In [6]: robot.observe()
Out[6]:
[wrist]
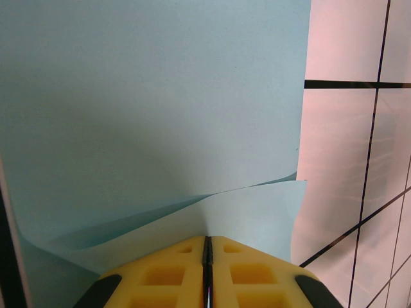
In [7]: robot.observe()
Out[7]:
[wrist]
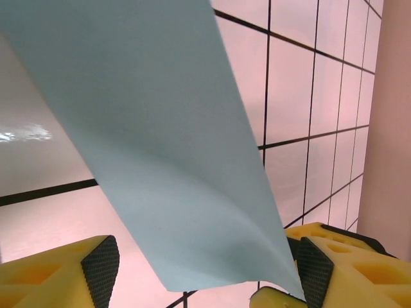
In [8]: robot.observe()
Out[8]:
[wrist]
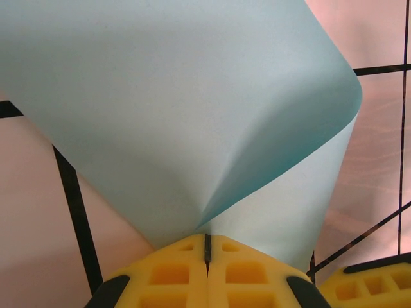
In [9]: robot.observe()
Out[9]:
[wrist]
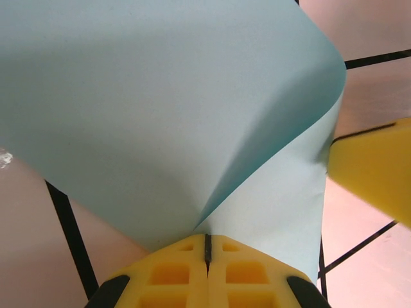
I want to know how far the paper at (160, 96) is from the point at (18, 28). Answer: About 3.9 centimeters.
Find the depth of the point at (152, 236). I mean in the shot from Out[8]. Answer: About 8.5 centimeters.
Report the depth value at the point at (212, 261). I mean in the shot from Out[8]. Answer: About 7.1 centimeters.
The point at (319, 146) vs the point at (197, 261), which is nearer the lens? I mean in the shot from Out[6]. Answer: The point at (197, 261).
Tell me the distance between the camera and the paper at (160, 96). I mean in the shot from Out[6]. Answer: About 7.4 centimeters.
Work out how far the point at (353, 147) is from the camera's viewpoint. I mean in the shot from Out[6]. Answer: About 15.9 centimeters.
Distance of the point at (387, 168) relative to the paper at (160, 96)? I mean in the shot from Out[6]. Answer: About 20.9 centimeters.
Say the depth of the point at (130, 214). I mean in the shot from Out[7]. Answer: About 14.3 centimeters.
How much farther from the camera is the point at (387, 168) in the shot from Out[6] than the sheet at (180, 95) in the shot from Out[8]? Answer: 12.1 centimeters.
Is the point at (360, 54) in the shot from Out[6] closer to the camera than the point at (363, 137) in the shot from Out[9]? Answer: Nope.
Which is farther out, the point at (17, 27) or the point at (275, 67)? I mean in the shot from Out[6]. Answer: The point at (275, 67).
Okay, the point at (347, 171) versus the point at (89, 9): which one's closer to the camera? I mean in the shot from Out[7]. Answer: The point at (89, 9).
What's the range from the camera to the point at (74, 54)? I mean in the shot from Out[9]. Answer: About 6.8 centimeters.
